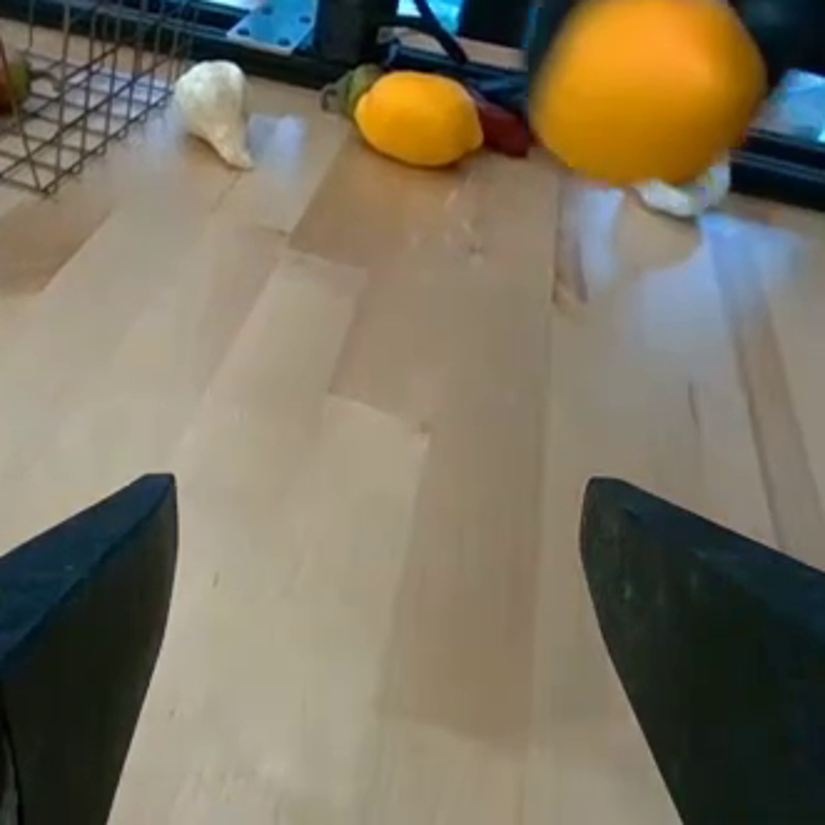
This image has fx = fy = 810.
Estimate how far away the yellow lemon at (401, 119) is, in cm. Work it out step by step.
Real size ≈ 7.9 cm
Edges: (355, 119), (479, 119)
Size in the image = 479 - 355 = 124 px
Depth = focal length × real size / size in the image = 810 × 7.9 / 124 = 51.6 cm
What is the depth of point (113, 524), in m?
0.089
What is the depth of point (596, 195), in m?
0.527
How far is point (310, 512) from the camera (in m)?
0.305
